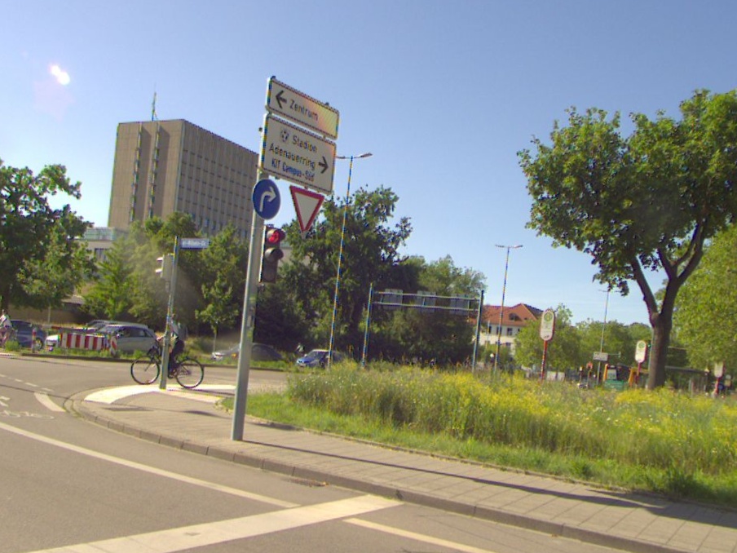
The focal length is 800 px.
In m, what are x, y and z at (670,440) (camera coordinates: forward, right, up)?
(12.70, 4.74, -2.49)

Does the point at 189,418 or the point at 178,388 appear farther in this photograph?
the point at 178,388

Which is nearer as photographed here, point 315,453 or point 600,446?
point 315,453

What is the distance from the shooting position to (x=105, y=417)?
13.2m

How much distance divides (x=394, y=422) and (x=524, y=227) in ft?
46.8

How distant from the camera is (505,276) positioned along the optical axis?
74931 mm

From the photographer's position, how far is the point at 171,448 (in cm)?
1145

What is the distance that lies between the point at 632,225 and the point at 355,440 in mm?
14553

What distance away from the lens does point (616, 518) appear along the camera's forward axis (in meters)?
9.30

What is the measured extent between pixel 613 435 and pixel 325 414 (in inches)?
205

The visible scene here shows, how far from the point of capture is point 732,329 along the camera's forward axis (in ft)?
178

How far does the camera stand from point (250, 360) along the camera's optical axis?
43.3 meters

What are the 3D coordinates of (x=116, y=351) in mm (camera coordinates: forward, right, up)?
(32504, -10397, -2952)

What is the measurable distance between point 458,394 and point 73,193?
155 ft

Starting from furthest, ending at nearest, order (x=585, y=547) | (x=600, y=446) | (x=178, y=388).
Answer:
(x=178, y=388) > (x=600, y=446) > (x=585, y=547)

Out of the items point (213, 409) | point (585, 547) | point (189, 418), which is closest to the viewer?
point (585, 547)

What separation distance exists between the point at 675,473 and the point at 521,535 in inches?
153

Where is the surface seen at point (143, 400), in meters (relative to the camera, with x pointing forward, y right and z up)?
(16.46, -4.72, -2.50)

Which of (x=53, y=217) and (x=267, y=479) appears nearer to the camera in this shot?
(x=267, y=479)

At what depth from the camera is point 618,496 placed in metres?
10.8

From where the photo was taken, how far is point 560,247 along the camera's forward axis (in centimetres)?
2926

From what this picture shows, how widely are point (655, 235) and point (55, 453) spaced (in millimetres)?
20279

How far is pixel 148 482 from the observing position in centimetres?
845
